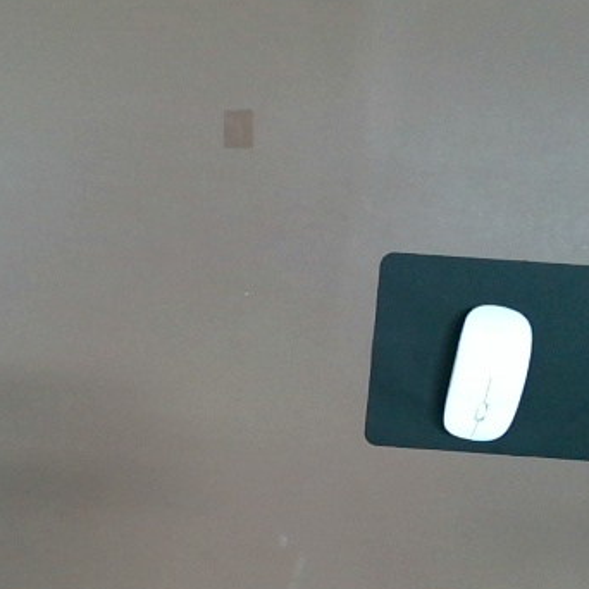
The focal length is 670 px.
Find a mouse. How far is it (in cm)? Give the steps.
Location: (495, 341)
Edge pixels: (474, 439), (504, 307)
Apparent size = sqrt((504 - 474)^2 + (439 - 307)^2) = 135 px
Real size: about 11.1 cm
Distance = focal length * real size / apparent size = 670 * 11.1 / 135 = 55.1 cm
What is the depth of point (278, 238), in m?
0.549
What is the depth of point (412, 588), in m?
0.586
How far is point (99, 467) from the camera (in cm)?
58.4
